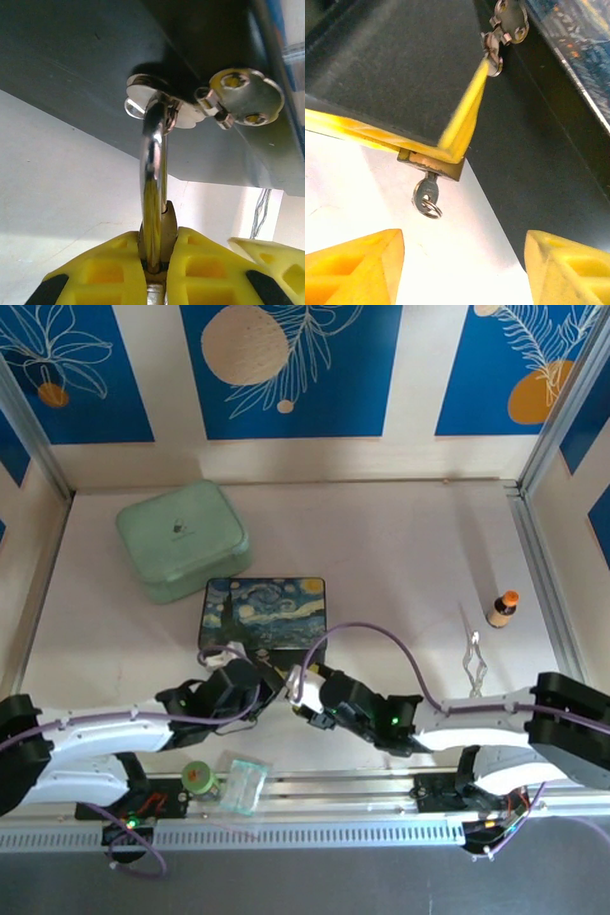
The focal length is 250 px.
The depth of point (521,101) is 0.13 metres.
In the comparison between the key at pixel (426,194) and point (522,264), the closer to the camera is the key at pixel (426,194).
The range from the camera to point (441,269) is 0.15 metres.
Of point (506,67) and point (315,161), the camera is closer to point (506,67).
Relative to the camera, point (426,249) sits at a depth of 0.15 metres.
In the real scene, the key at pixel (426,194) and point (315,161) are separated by 0.09 metres, point to point.
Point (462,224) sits 0.17 metres from the camera.
